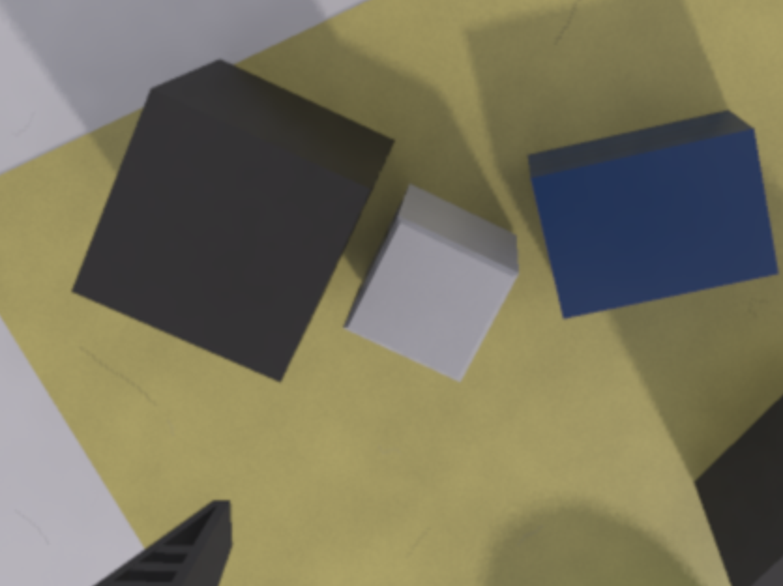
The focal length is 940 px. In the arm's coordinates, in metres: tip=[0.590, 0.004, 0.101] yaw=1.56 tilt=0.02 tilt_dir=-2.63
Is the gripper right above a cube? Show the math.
Cube: at (435, 283)
Spot straight below the gripper: (523, 319)
Gap right in the picture ≈ -0.019 m
Gap up in the picture ≈ 0.019 m
Picture right, in the arm's axes = (cos(yaw), sin(yaw)) = (cos(1.56), sin(1.56)) = (0.011, 1.000)
Picture up, in the arm's axes = (-sin(yaw), cos(yaw)) = (-1.000, 0.011)
Move = gap right · picture right + gap up · picture up = -0.019 · (0.011, 1.000) + 0.019 · (-1.000, 0.011) = (-0.019, -0.019) m
New position = tip + move = (0.590, 0.004) + (-0.019, -0.019) = (0.571, -0.015) m
Length of the move = √((-0.019)² + (-0.019)²) = 0.027 m
Lined up (within 0.02 m)? 0.027 ≥ 0.02, so no
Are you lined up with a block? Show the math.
Block: at (654, 214)
Spot straight below the gripper: (523, 319)
Gap right in the picture ≈ 0.027 m
Gap up in the picture ≈ 0.034 m
Picture right, in the arm's axes = (cos(yaw), sin(yaw)) = (cos(1.56), sin(1.56)) = (0.011, 1.000)
Picture up, in the arm's axes = (-sin(yaw), cos(yaw)) = (-1.000, 0.011)
Move = gap right · picture right + gap up · picture up = 0.027 · (0.011, 1.000) + 0.034 · (-1.000, 0.011) = (-0.034, 0.027) m
New position = tip + move = (0.590, 0.004) + (-0.034, 0.027) = (0.556, 0.031) m
Length of the move = √((-0.034)² + 0.027²) = 0.043 m
Lined up (within 0.02 m)? 0.043 ≥ 0.02, so no
